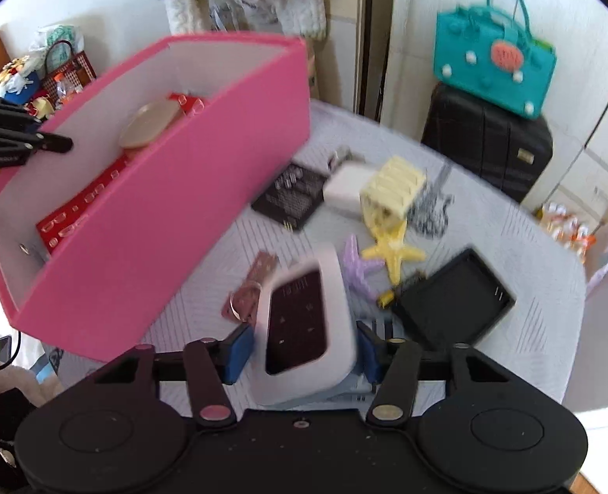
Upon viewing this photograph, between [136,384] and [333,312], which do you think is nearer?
[136,384]

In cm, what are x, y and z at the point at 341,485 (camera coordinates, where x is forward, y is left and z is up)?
(3.6, -0.6, -4.0)

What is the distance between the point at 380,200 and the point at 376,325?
87mm

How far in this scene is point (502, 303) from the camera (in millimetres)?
186

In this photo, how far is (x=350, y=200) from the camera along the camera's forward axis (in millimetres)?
228

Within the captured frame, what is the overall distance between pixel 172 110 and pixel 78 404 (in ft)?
1.043

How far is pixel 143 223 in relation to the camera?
162mm

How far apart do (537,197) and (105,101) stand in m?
1.229

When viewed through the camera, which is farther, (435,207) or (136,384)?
(435,207)

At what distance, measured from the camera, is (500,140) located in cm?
57.7

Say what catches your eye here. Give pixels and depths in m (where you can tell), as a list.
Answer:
- yellow starfish (396, 254): 0.215 m
- black tray (454, 301): 0.192 m
- dark touch panel (302, 324)
- patterned white table cover (501, 234): 0.228 m
- black card (290, 195): 0.253 m
- yellow rack (396, 187): 0.199 m

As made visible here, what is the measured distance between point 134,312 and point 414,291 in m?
0.204

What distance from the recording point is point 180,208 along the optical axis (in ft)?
0.613

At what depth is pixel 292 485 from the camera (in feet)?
0.119

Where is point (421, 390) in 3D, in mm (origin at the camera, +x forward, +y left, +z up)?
(167, -80, -96)

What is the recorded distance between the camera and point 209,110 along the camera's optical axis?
0.164m

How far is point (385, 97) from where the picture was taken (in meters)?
0.947

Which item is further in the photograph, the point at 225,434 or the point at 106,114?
the point at 106,114
